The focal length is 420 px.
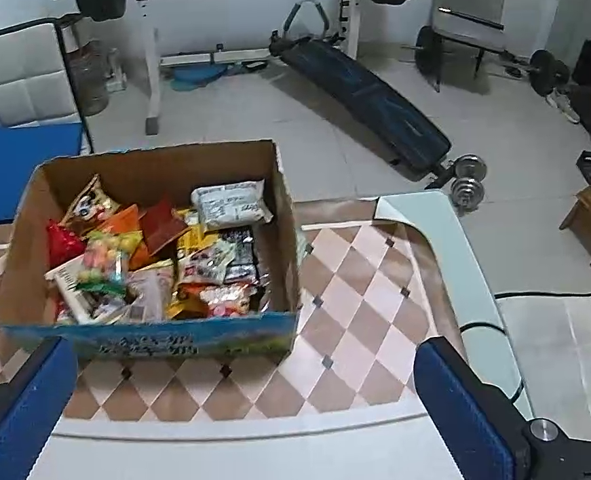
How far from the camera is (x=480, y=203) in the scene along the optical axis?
159.9 cm

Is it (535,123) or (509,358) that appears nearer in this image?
(509,358)

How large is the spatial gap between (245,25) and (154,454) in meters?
2.011

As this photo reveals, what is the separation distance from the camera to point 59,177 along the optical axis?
0.513 metres

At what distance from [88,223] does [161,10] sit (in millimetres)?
1686

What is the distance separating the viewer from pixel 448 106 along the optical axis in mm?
1994

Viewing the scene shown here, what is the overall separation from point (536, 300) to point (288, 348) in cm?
68.4

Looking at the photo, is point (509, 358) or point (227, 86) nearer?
point (509, 358)

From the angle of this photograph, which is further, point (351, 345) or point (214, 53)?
point (214, 53)

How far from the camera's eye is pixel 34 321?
435mm

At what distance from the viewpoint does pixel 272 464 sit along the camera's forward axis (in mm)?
397

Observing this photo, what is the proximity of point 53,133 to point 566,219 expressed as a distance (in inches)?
75.06

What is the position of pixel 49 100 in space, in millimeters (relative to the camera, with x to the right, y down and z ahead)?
(-691, -392, 981)

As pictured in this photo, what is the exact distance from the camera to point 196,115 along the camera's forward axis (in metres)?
1.892

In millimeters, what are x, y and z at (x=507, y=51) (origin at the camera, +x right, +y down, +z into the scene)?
(1391, -1164, 2210)

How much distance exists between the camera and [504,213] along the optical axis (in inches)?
61.85

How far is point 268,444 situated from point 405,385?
0.171 metres

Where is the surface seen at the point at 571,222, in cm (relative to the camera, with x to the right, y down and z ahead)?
(119.8, -5.7, 150.9)

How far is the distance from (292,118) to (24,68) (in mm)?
1244

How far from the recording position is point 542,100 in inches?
84.62

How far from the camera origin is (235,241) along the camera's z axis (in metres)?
0.518
